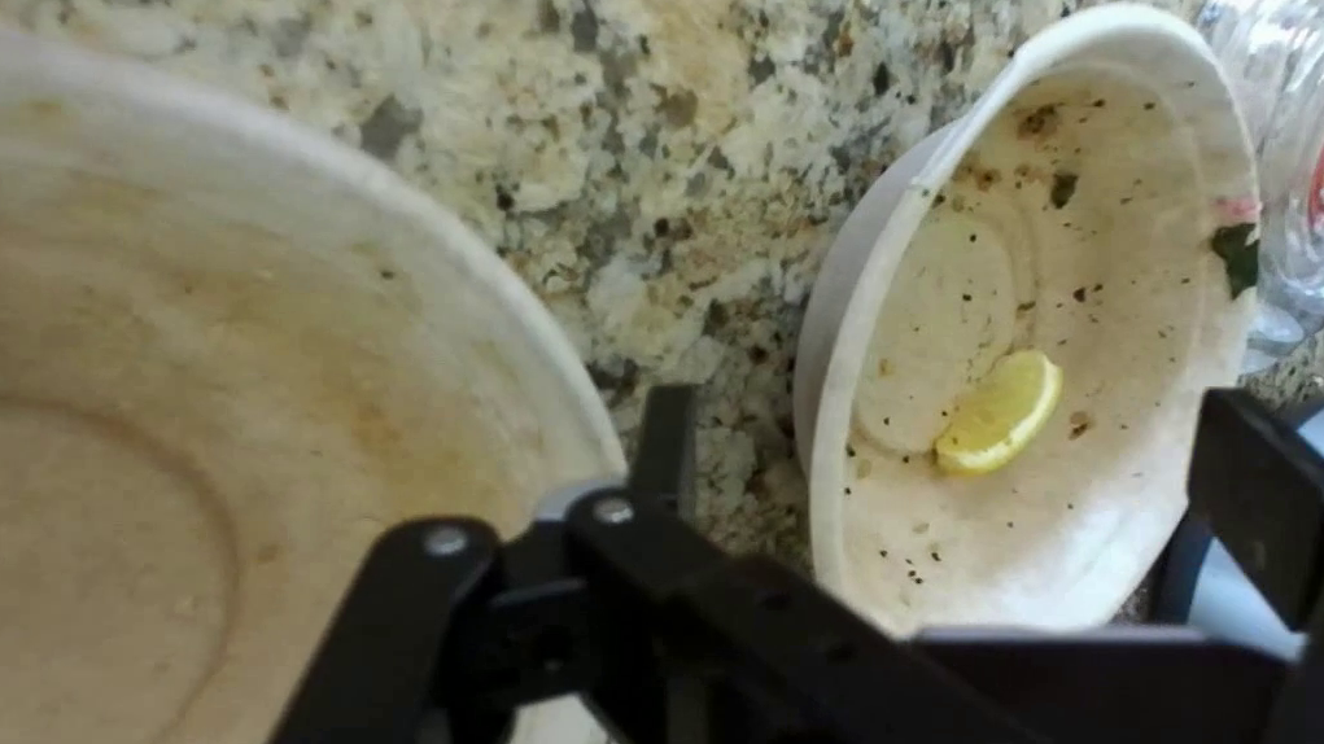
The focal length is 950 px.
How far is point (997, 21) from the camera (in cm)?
29.7
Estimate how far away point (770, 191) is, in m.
0.26
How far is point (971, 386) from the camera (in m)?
0.33
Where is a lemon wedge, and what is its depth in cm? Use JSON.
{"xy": [1000, 414], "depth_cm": 32.2}
